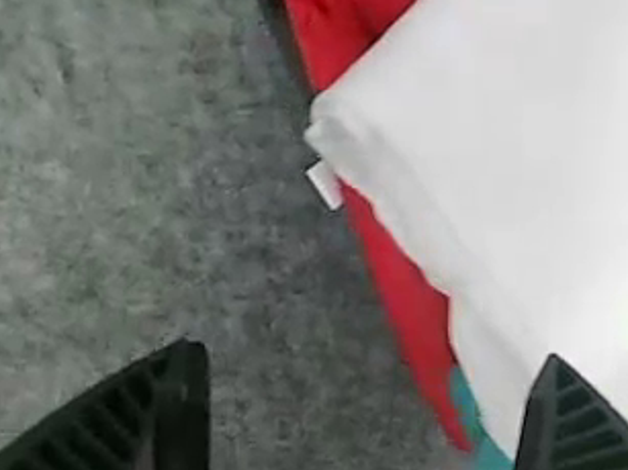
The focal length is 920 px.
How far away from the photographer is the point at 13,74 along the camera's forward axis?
258 mm

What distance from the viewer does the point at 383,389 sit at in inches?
11.04

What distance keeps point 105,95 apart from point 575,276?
145 millimetres

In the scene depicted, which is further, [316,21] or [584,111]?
[316,21]

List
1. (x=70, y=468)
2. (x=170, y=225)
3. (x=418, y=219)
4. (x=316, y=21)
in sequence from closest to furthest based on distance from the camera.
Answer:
(x=70, y=468)
(x=418, y=219)
(x=316, y=21)
(x=170, y=225)

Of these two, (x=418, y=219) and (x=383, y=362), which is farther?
(x=383, y=362)

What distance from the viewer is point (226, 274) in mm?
271

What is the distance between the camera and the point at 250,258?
0.271 meters

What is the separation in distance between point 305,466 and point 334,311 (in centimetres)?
4.9

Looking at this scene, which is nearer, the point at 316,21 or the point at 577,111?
the point at 577,111

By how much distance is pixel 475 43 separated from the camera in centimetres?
17.1

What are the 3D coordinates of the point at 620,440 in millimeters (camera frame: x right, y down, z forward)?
(36, 24, 110)

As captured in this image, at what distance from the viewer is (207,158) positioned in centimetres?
26.6

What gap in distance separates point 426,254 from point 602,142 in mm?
41

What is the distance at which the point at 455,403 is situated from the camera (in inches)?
9.65

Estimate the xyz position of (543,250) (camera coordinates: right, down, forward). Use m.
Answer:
(0.043, 0.003, 0.176)

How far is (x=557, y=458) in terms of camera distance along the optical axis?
0.108 m

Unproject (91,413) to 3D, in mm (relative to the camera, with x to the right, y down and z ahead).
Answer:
(-27, 22, 112)

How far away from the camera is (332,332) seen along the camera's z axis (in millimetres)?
276

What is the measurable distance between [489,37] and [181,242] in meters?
0.126

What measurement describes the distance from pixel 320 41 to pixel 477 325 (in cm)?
7.9

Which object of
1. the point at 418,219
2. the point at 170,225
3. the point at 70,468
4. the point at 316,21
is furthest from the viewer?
the point at 170,225

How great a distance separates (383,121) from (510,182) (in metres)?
0.027
